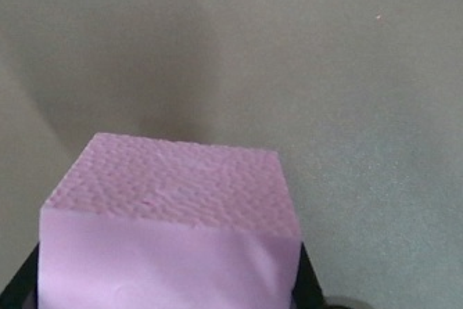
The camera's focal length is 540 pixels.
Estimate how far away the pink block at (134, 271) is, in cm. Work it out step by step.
Real span ≈ 6.0 cm
Endpoints: (39, 270), (294, 273)
Apparent span = √((294 - 39)² + (273 - 270)²) = 255 px
Distance from the camera = focal length · real span / apparent span = 540 · 6.0 / 255 = 12.7 cm
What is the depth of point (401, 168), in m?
0.240
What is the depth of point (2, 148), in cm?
24.6
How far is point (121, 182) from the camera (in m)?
0.143
